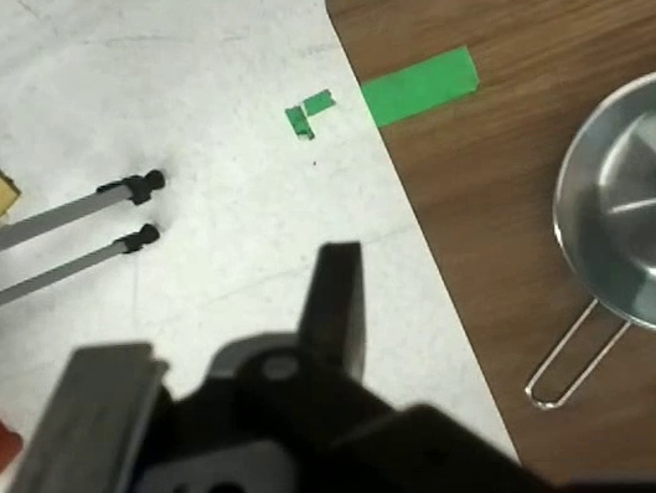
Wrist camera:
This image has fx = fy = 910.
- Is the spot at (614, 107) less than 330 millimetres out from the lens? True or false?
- False
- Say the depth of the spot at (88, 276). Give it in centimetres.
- 142.5 centimetres
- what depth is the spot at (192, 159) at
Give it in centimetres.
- 130.3 centimetres
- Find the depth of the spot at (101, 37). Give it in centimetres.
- 127.7 centimetres
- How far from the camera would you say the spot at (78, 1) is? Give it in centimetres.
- 126.8 centimetres
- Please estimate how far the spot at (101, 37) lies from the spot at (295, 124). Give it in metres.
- 0.292 metres
